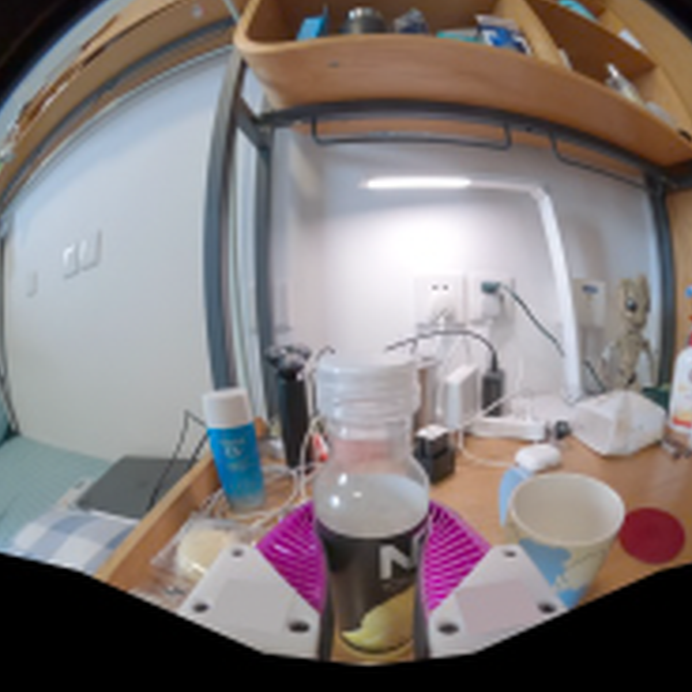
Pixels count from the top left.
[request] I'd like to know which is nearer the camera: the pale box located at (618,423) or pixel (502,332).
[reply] The pale box located at (618,423).
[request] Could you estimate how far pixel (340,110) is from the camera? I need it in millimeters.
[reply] ~472 mm.
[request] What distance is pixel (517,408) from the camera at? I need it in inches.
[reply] ~22.6 in.
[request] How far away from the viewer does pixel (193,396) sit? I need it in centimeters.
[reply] ~76.5 cm.
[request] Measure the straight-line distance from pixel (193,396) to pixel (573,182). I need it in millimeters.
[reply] ~1077 mm.
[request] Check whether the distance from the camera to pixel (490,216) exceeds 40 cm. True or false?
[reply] True.
